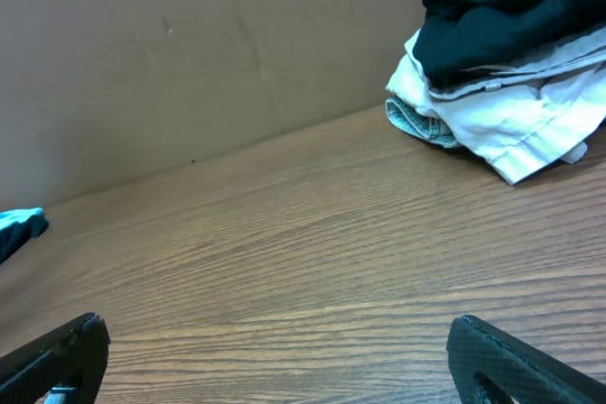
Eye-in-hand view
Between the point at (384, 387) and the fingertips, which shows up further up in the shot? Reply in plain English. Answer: In the shot, the fingertips appear further up.
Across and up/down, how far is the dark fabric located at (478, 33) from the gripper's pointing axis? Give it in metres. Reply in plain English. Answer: The in-plane displacement from the gripper axis to the dark fabric located at (478, 33) amounts to 0.171 metres to the right and 0.073 metres up.
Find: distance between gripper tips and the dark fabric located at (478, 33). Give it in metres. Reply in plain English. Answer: Distance from the claw tips to the dark fabric located at (478, 33) is estimated at 0.328 metres.
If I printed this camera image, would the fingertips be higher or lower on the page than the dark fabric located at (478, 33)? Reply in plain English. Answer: The fingertips are lower in the camera image.
